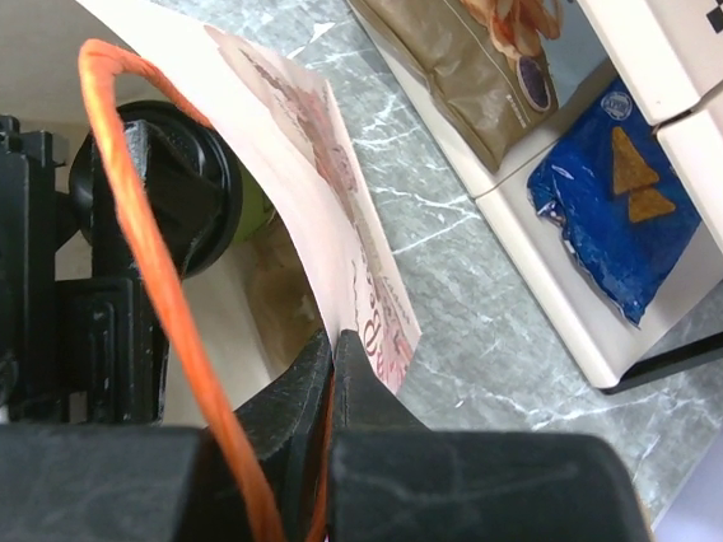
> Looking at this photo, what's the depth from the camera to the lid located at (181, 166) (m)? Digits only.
0.196
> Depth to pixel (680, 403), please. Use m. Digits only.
0.551
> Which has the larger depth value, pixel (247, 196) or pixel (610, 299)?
pixel (610, 299)
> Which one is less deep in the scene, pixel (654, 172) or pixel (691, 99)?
pixel (691, 99)
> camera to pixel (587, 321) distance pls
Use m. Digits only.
0.486
